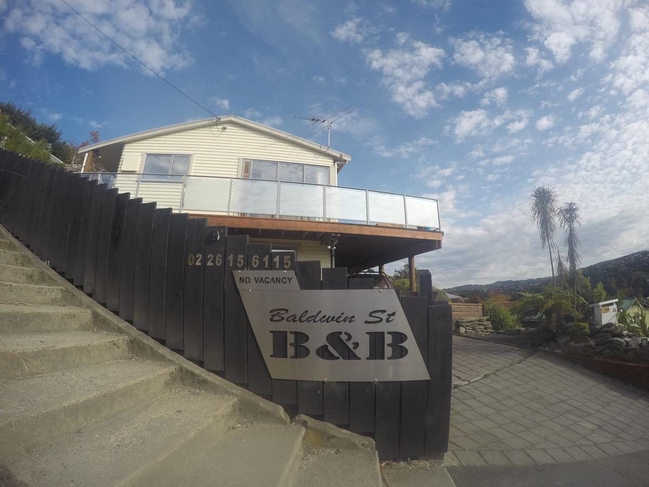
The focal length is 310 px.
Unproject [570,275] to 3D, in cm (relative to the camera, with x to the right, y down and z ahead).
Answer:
(798, 103, 1016)

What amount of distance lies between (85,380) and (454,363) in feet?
22.0

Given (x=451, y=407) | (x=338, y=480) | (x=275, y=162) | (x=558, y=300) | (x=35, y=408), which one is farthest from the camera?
(x=275, y=162)

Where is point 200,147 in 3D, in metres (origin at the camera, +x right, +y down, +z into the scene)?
(-4.39, -3.40, 11.08)

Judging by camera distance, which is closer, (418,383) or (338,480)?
(338,480)

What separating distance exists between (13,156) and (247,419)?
236 inches

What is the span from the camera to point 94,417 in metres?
1.96

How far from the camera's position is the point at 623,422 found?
451 centimetres

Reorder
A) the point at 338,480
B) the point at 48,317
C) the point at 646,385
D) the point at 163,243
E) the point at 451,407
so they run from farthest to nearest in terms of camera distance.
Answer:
the point at 646,385
the point at 451,407
the point at 163,243
the point at 48,317
the point at 338,480

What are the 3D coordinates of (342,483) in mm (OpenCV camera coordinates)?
(128, 1699, 2217)

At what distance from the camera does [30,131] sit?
23.8 meters

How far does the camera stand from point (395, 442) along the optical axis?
2.91 metres

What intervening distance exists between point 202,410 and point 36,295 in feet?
7.12

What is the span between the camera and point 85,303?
10.8ft

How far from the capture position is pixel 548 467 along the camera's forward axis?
10.1 feet

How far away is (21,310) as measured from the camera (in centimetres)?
260

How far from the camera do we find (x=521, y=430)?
388 centimetres

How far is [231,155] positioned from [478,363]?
9742 mm

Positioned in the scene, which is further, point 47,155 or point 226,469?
point 47,155

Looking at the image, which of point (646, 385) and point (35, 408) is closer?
point (35, 408)

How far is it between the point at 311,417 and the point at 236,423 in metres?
0.70

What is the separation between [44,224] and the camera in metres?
4.23

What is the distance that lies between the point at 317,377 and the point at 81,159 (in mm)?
20793
